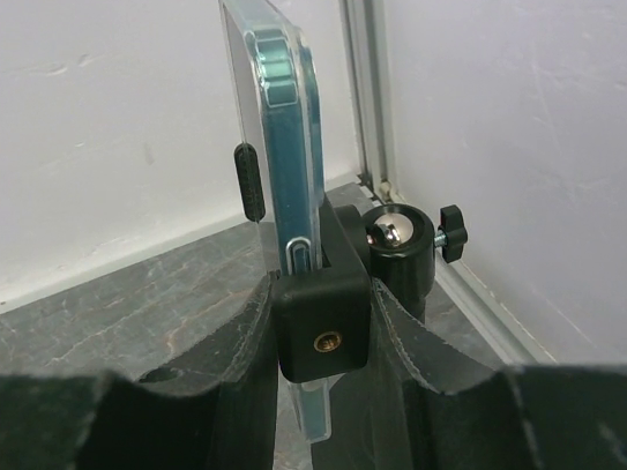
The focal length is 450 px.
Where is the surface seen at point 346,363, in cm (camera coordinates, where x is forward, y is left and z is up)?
(12.7, -0.9, -3.6)

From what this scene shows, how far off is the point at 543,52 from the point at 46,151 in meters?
0.38

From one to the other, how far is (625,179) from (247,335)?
0.21 m

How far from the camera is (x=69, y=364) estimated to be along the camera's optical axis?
0.36 m

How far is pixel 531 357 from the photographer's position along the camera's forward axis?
1.120 feet

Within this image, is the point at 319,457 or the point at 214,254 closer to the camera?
the point at 319,457

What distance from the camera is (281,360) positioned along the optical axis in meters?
0.12

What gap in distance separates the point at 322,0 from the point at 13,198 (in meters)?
0.32

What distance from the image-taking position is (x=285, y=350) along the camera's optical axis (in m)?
0.12

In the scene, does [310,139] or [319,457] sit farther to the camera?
[319,457]

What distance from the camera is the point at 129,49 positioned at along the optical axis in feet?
1.19

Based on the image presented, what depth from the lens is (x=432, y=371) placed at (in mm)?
76

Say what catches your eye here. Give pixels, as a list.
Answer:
- clear case [282, 121]

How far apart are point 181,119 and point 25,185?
143 mm

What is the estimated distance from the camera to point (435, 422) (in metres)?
0.05

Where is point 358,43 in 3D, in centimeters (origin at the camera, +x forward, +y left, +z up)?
(40.3, -4.1, 17.3)

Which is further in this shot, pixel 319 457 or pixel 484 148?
pixel 484 148

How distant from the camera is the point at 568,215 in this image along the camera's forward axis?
0.26 m
